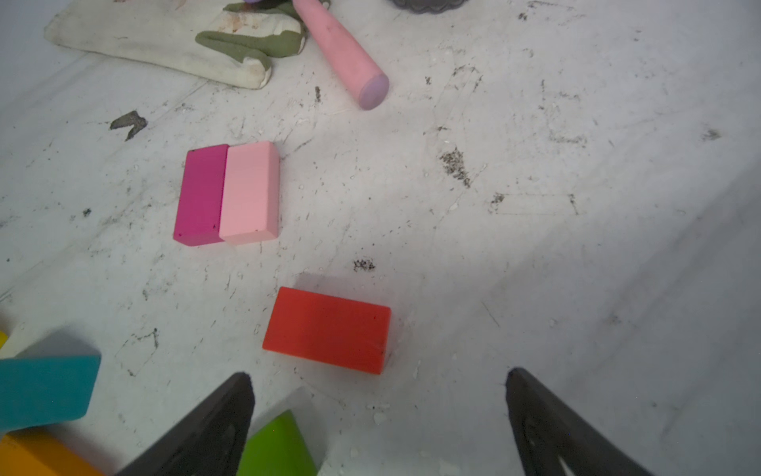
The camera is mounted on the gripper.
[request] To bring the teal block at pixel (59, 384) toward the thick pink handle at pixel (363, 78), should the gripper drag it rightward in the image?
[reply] yes
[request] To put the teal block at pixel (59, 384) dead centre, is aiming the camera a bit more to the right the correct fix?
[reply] no
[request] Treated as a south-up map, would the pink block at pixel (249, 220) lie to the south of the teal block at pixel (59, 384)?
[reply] yes
